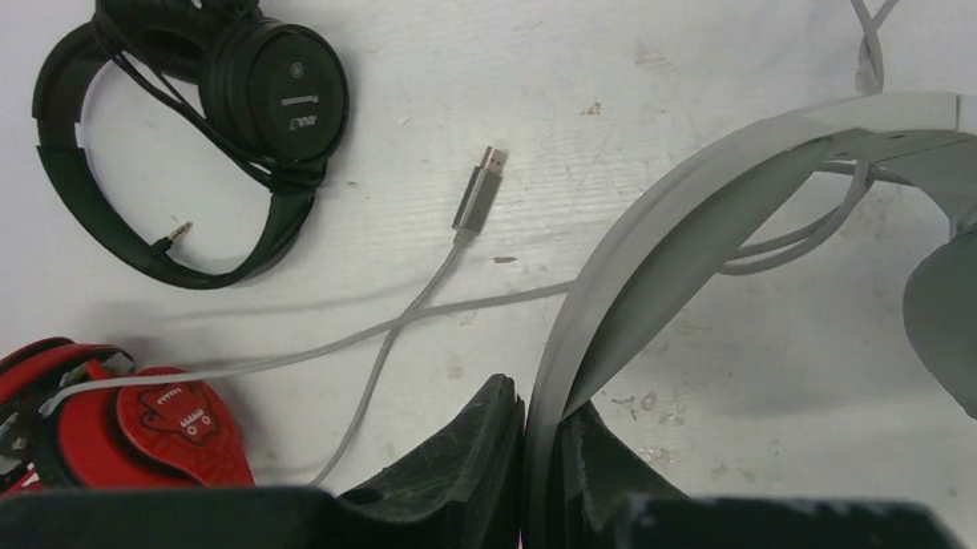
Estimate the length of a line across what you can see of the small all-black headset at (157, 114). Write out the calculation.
Physical size ≈ 15.6 cm
Edges: (46, 59), (314, 193)
Size in the image = √((314 − 46)² + (193 − 59)²) = 300 px
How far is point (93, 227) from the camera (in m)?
0.324
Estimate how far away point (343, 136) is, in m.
0.321
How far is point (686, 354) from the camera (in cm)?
31.6
